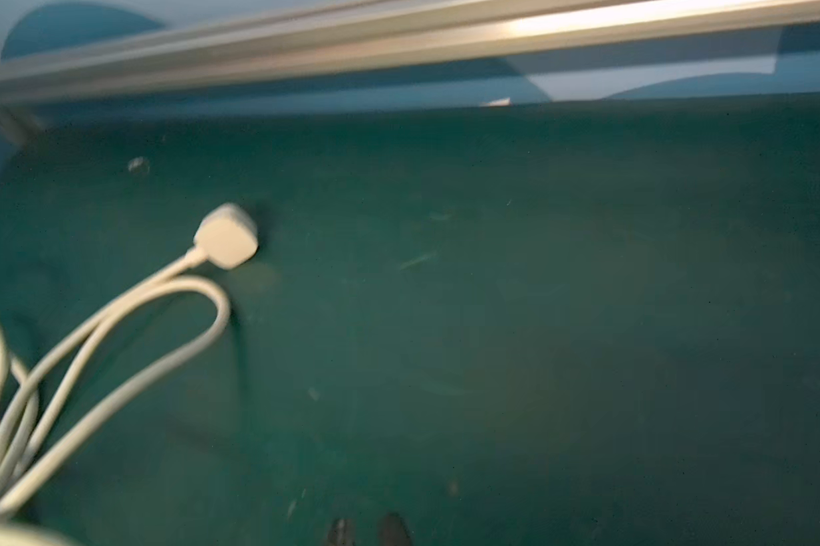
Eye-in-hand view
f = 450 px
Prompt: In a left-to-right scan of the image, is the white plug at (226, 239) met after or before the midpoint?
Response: Before.

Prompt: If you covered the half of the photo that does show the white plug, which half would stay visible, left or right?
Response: Right.

